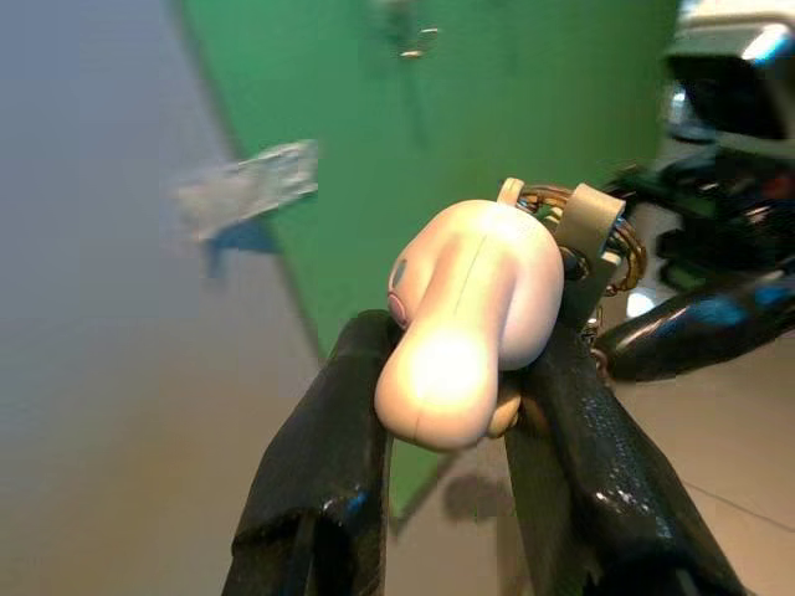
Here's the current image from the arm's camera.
### Does a 40 millimeters opening suffice to grasp the white fob near 471,318 across its width?
Yes.

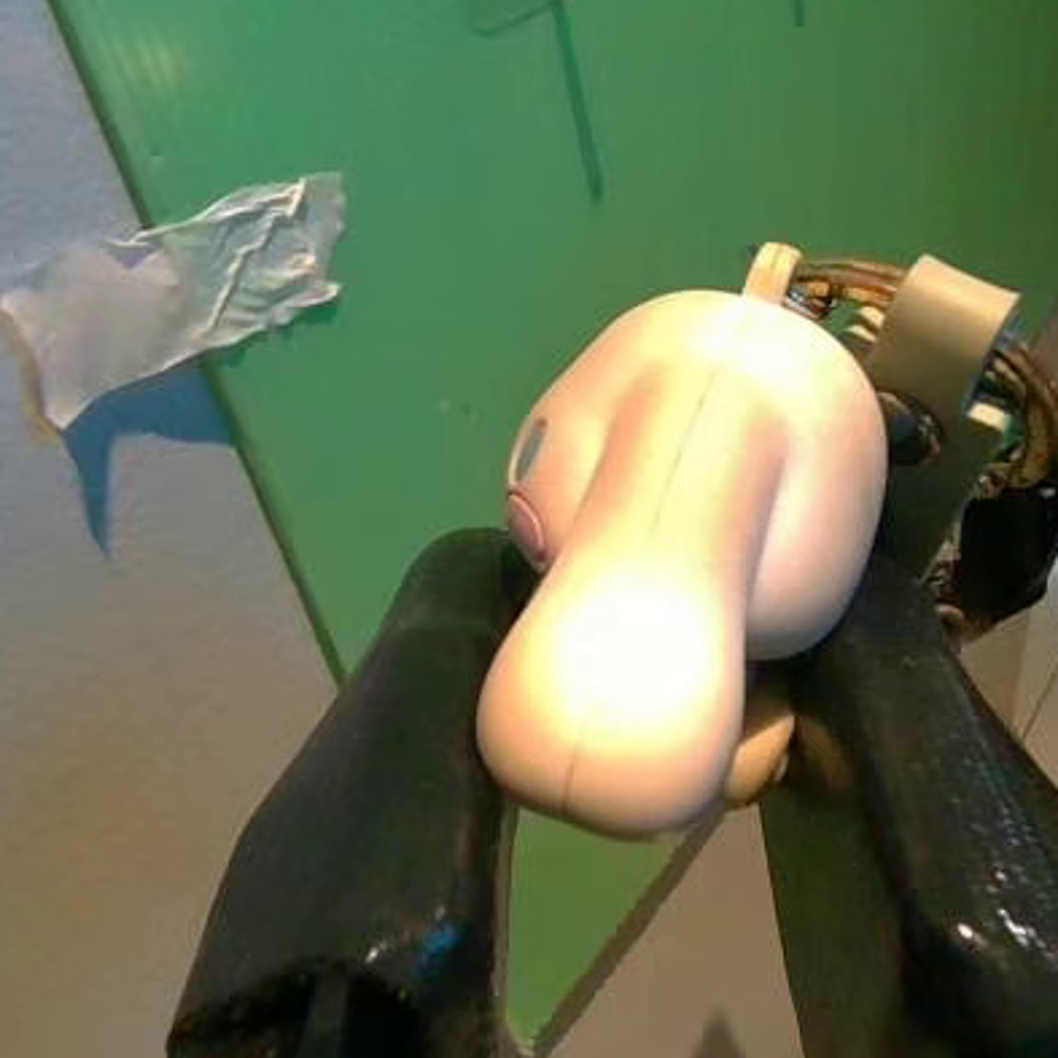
### Does a 12 millimeters opening suffice to grasp the white rounded charm near 679,542 across its width?
No.

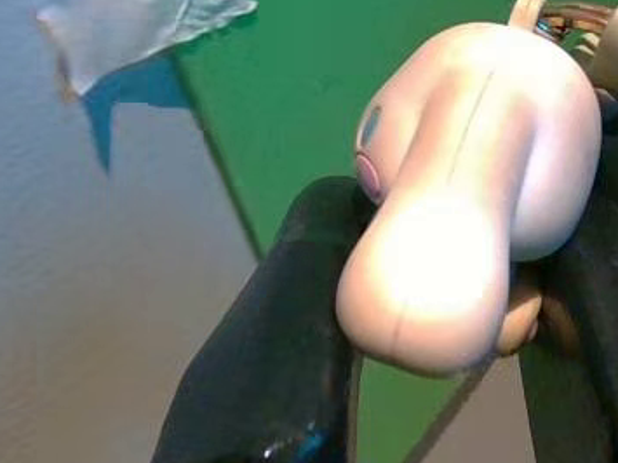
### Does a 63 millimeters opening suffice to grasp the white rounded fob near 467,188 across its width?
Yes.

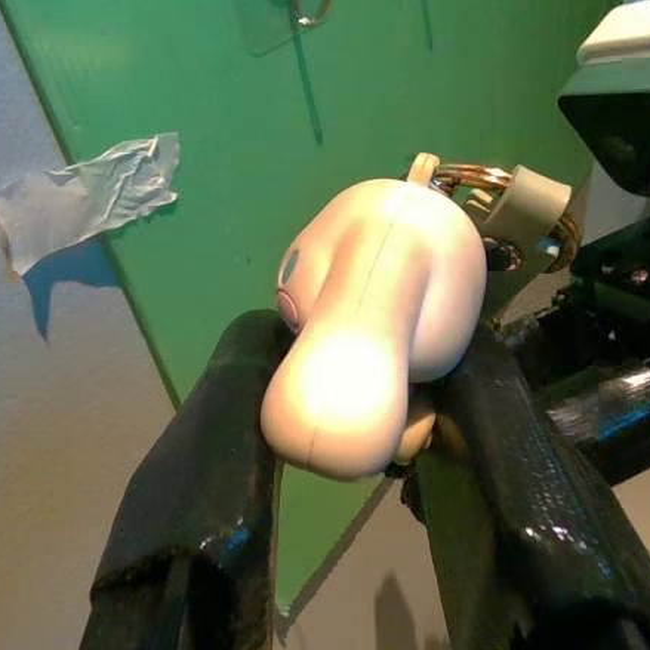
### Does a 46 millimeters opening suffice to grasp the white rounded keychain charm near 379,326 across its width?
Yes.

